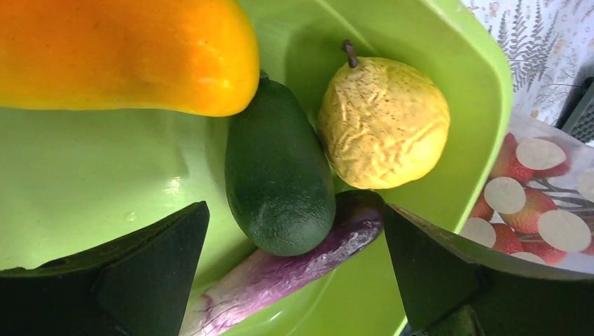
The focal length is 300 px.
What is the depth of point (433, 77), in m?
0.159
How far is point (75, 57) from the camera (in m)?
0.086
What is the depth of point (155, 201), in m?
0.163
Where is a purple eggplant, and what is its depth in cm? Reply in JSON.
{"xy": [269, 276], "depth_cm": 19.0}
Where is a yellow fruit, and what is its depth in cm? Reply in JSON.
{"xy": [384, 112], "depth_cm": 13.6}
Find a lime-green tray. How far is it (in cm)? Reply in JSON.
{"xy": [104, 169], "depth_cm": 14.3}
